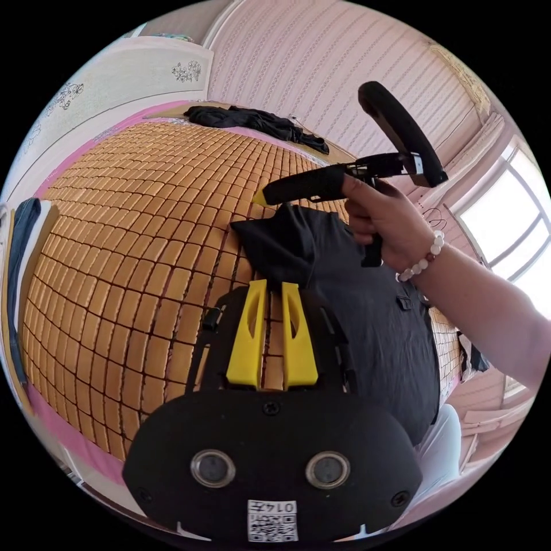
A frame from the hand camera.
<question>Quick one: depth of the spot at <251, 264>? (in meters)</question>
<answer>That's 0.235 m.</answer>
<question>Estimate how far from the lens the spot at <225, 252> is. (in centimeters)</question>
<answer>Close to 22.8 cm.</answer>
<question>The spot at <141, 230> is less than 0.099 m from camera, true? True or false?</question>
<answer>false</answer>
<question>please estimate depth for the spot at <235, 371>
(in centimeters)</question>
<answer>Around 6.2 cm.</answer>
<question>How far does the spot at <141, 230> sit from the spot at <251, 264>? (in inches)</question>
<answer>I'd say 7.3 in.</answer>
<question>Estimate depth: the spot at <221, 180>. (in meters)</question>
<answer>About 0.304 m from the camera.</answer>
